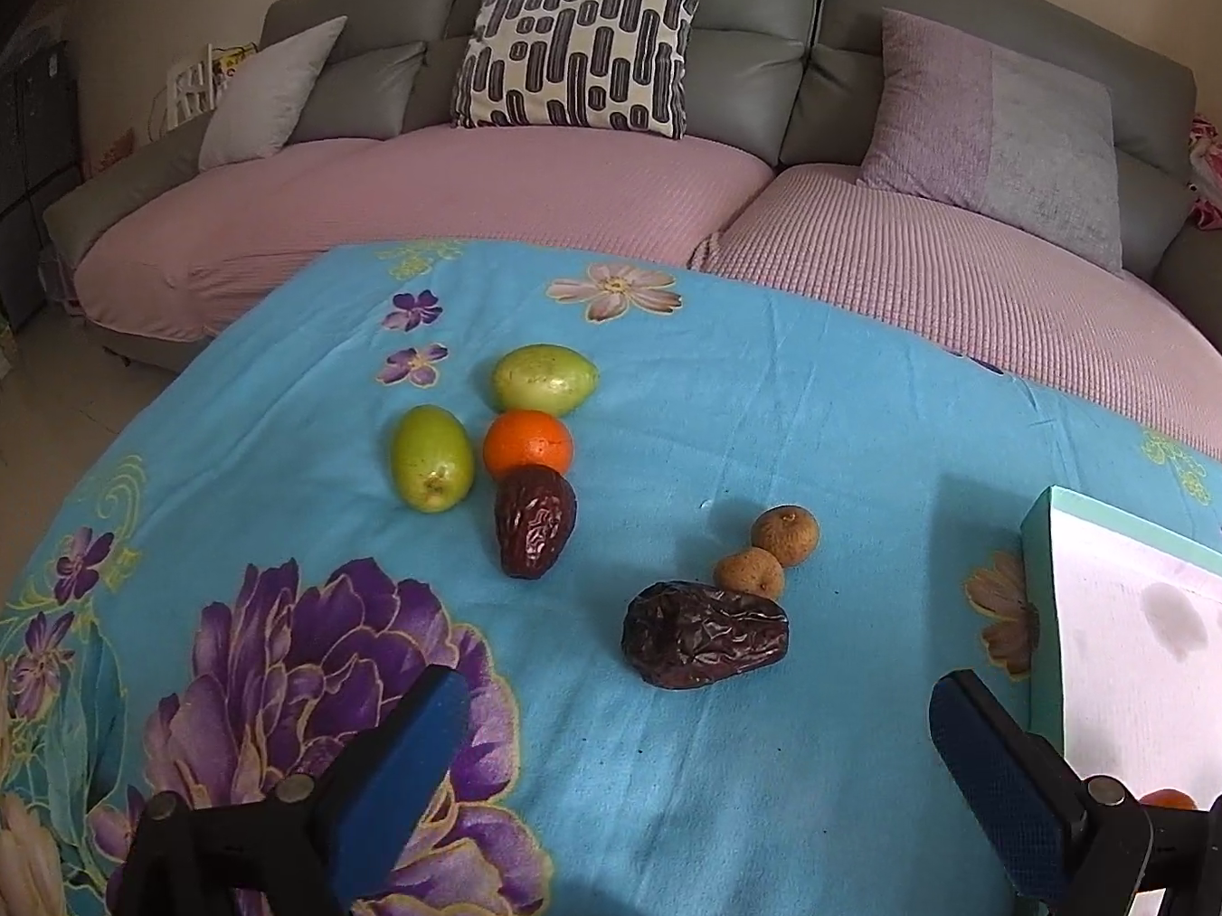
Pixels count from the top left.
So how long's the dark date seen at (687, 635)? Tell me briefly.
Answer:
Around 0.056 metres long.
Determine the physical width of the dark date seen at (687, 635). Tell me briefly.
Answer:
Approximately 0.034 metres.
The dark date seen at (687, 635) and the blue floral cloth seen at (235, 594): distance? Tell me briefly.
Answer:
Roughly 0.192 metres in a straight line.
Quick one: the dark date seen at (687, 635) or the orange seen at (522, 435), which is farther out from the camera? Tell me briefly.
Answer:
The orange.
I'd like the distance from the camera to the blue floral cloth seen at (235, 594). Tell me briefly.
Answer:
I'd say 0.173 metres.
